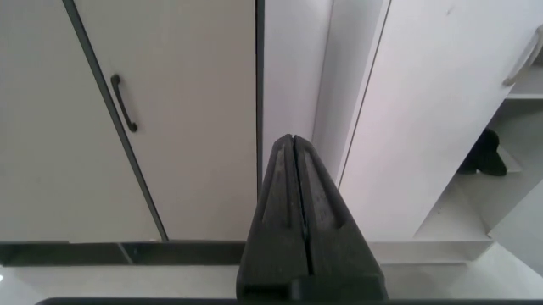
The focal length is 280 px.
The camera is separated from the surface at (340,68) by 49.9 centimetres.
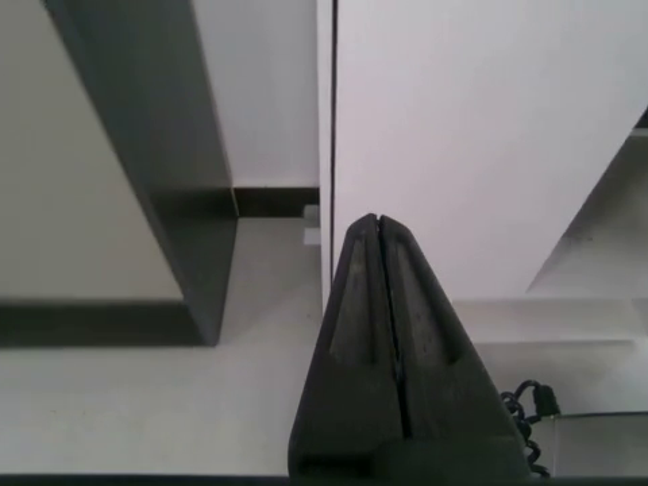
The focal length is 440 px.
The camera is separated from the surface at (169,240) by 41.7 centimetres.
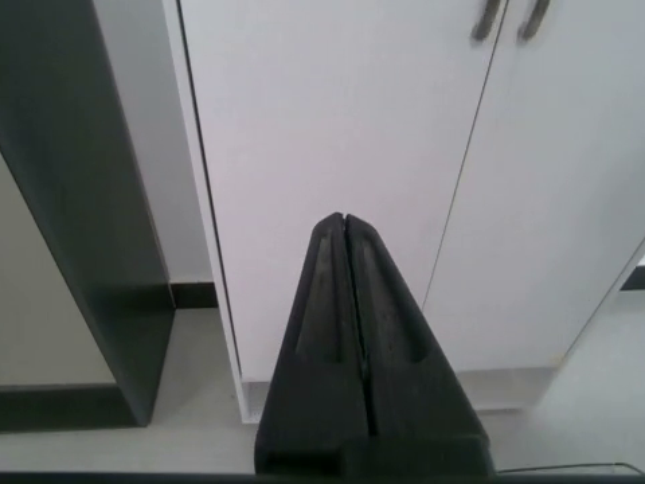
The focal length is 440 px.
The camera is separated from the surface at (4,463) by 59.3 centimetres.
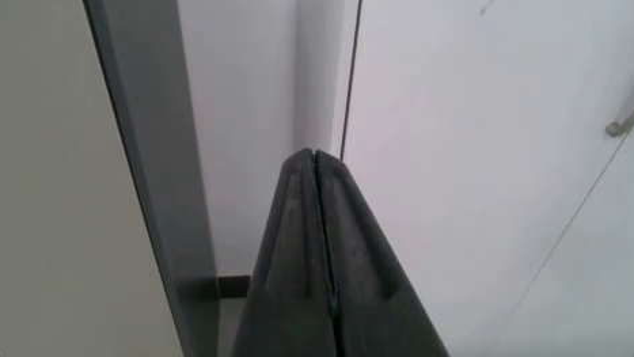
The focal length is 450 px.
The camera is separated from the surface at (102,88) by 29.0 centimetres.
